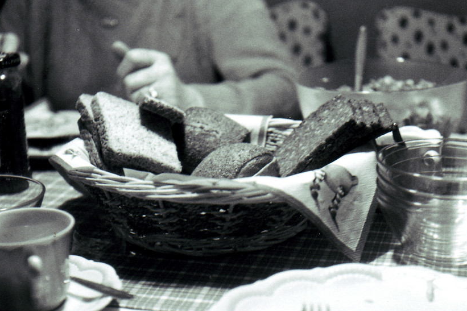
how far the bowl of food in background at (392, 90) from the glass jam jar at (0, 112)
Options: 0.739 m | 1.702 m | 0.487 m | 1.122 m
0.487 m
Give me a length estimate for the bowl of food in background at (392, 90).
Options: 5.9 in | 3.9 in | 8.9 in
8.9 in
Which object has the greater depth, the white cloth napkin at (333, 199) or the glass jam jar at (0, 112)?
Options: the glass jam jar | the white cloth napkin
the glass jam jar
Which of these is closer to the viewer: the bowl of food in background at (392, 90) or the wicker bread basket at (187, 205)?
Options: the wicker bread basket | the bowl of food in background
the wicker bread basket
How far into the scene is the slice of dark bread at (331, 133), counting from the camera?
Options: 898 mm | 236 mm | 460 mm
898 mm
